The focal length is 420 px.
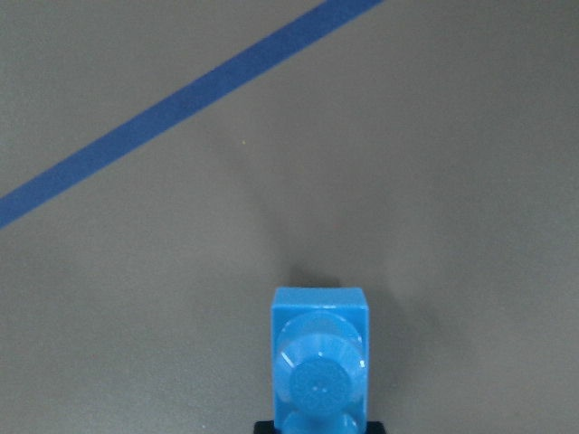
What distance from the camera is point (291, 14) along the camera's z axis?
5.84 inches

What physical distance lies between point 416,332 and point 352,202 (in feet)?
0.19

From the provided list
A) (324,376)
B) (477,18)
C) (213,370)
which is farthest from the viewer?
(213,370)

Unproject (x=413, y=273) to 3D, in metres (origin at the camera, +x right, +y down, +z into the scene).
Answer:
(0.047, 0.021, 0.161)

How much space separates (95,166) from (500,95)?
0.498ft

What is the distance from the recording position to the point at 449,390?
0.549ft

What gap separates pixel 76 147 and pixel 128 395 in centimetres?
10.3

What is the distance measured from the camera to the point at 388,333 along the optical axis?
6.51 inches

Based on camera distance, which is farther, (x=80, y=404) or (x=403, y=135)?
(x=80, y=404)

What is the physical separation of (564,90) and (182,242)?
0.15m

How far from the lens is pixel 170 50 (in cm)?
15.2

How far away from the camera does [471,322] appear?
0.535 ft

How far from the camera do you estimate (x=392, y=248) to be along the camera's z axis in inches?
6.30

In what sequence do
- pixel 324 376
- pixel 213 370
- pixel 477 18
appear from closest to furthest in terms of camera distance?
pixel 324 376 < pixel 477 18 < pixel 213 370

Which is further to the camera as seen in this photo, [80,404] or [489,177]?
[80,404]

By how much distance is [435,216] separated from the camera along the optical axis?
0.516 feet

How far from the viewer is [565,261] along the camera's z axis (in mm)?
158

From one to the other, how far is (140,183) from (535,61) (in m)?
0.15

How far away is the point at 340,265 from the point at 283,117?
0.06 metres

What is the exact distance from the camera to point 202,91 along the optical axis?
0.507 feet

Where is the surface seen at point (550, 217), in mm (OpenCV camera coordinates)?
(96, -1, 155)

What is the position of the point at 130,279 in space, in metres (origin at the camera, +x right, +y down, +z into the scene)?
(-0.064, 0.024, 0.168)

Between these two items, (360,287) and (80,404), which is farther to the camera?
(80,404)
